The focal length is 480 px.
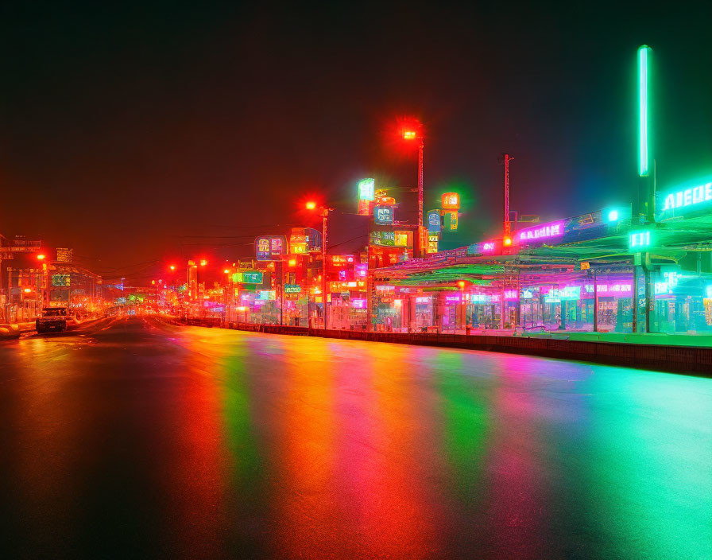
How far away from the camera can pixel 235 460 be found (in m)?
6.07

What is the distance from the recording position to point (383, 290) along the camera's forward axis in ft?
154

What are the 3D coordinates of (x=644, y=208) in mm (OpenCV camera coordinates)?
(11633, -2896, 19516)

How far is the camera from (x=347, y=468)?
579cm

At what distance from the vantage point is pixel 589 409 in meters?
9.20

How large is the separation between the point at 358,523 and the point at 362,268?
31900 mm

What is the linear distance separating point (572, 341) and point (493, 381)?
7.56m

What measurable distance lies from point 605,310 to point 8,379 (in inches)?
1743

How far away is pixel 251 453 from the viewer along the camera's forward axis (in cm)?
639

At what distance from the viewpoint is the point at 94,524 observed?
425cm

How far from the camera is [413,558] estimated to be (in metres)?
3.68

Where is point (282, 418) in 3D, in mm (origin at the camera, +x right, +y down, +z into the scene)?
(-1286, 2412, 8477)

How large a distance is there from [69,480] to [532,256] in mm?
23782

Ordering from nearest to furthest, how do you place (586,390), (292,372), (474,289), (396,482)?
1. (396,482)
2. (586,390)
3. (292,372)
4. (474,289)

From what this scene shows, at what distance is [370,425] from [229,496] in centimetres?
341

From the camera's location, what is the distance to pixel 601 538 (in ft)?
13.2

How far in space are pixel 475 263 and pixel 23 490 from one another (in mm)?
24507

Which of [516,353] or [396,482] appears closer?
[396,482]

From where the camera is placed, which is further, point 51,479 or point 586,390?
point 586,390

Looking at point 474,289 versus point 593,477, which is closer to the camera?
point 593,477

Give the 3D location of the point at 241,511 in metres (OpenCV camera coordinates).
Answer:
(-1.07, 2.16, 4.52)

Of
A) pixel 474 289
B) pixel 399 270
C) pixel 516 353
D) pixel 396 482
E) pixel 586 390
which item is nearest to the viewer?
pixel 396 482

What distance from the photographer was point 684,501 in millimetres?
4801
